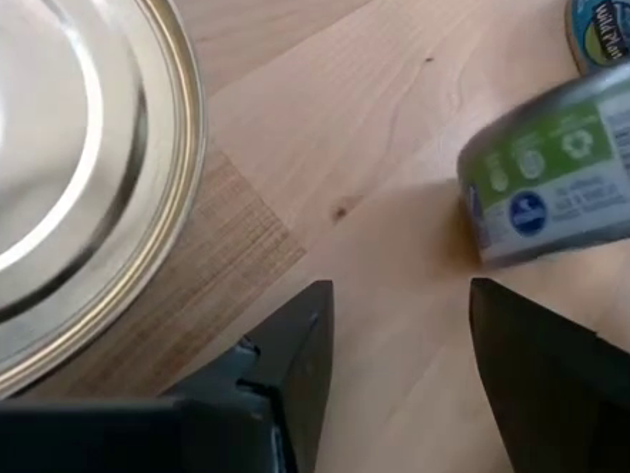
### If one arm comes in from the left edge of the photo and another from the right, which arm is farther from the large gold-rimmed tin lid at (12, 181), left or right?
Right

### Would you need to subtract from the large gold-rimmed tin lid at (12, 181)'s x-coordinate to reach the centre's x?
No

